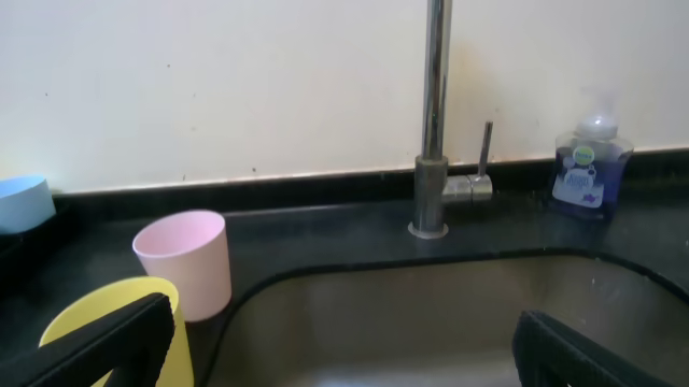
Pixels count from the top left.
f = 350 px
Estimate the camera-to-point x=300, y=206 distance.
Around 51 cm.
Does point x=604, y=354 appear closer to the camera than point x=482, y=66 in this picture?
Yep.
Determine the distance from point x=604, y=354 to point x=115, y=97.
Estimated: 53 cm.
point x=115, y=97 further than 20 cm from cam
Yep.
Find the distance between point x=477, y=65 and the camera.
It's about 46 cm away.
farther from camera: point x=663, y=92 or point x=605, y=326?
Point x=663, y=92 is more distant.
